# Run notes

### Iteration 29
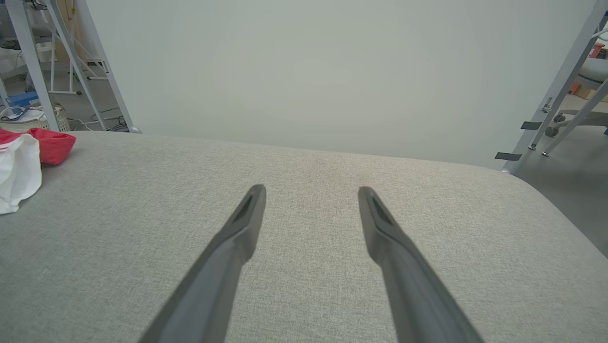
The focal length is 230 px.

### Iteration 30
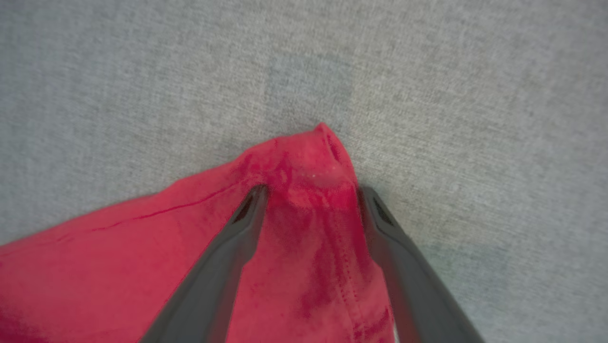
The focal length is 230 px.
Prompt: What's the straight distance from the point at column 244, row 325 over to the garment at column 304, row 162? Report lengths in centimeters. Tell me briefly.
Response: 8.5 cm or so.

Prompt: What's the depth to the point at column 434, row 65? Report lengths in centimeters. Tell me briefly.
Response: 8.2 cm from the camera.

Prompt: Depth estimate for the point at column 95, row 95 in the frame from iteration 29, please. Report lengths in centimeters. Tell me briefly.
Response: Roughly 184.0 cm from the viewpoint.

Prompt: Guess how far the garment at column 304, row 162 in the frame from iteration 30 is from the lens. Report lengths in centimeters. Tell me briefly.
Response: 8.8 cm.

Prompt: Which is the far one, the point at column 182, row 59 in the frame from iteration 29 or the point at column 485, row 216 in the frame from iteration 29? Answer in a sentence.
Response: The farther one is the point at column 182, row 59 in the frame from iteration 29.

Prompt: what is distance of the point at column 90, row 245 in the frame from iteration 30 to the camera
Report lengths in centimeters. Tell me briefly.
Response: It's roughly 10.7 cm from the lens.

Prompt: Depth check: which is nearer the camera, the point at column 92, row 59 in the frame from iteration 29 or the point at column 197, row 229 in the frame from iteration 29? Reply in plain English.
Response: The point at column 197, row 229 in the frame from iteration 29, by the look of it.

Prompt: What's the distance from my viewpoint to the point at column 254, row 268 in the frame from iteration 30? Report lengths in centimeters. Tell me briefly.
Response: 10.6 cm or so.

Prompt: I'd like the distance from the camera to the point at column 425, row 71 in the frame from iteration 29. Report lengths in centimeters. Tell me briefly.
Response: Depth: 53.4 cm.

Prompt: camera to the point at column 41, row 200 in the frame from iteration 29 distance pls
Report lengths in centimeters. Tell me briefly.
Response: I'd say 30.9 cm.

